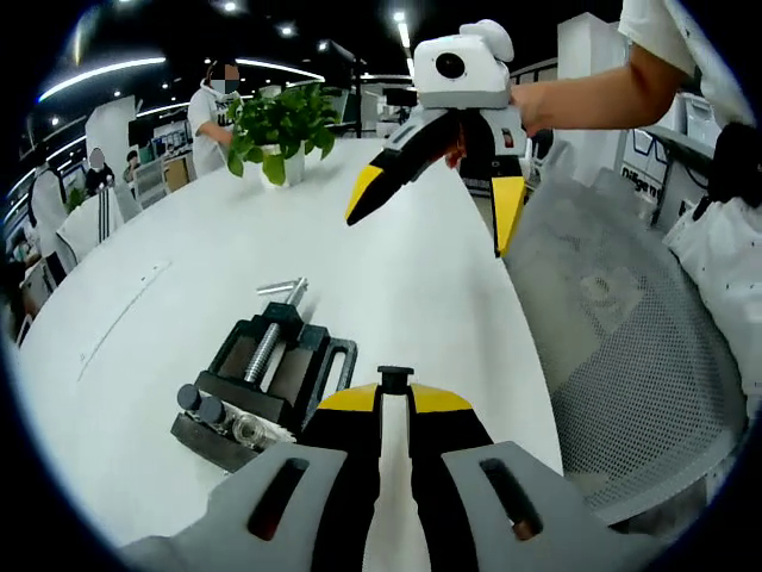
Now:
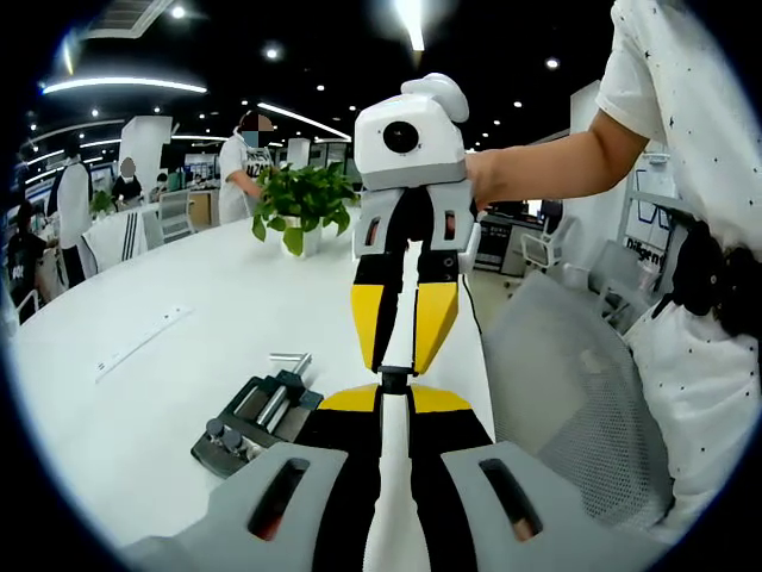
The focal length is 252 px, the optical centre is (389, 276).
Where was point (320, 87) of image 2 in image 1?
[286, 31]
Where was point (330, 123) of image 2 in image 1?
[300, 65]
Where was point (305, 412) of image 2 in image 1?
[304, 357]
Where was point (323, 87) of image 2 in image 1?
[289, 30]
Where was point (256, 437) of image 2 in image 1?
[245, 402]
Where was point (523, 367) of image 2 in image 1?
[557, 275]
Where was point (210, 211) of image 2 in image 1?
[186, 175]
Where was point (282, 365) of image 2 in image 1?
[272, 298]
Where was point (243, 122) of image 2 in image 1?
[210, 72]
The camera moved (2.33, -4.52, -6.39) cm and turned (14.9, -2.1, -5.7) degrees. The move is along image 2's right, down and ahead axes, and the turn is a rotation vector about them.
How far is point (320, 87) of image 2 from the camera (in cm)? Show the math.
Same point in image 1: (286, 31)
Lens distortion: too large to triangulate
Depth by eye ≈ 370.9 cm
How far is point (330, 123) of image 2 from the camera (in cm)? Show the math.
Same point in image 1: (300, 65)
Lens distortion: too large to triangulate
Depth by eye ≈ 515.1 cm
